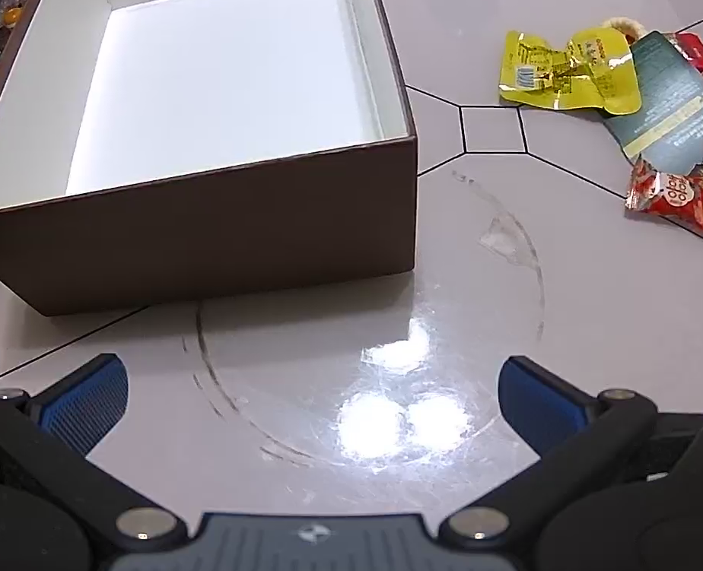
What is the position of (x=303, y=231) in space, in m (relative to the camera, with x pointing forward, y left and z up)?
(0.283, 0.024, 0.027)

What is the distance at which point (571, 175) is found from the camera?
367mm

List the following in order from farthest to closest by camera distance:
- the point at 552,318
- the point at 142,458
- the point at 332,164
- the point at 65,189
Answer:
the point at 65,189 → the point at 552,318 → the point at 142,458 → the point at 332,164

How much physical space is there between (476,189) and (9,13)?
1066 millimetres

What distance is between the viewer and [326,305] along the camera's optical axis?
1.101ft

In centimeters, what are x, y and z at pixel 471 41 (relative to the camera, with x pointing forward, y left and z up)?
(43.3, -10.2, 20.0)

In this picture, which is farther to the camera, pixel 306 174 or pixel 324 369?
pixel 324 369

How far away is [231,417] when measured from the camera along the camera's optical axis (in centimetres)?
30.8

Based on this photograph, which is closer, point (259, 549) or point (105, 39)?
point (259, 549)

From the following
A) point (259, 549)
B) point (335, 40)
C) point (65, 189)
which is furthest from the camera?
point (335, 40)

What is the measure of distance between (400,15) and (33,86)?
12.15 inches

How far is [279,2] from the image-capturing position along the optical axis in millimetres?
467

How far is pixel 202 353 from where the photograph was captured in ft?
1.071

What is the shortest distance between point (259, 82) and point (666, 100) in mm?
317

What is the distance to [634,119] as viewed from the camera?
1.213 feet

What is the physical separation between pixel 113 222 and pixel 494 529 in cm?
24.1

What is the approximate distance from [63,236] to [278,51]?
259 mm

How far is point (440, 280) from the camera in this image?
33.8 cm

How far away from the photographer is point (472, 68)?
0.418 metres

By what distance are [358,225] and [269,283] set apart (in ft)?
0.238

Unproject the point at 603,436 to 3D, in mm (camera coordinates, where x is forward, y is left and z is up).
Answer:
(81, -40, -25)

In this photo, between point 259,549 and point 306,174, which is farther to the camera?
point 306,174

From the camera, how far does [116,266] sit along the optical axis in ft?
0.957
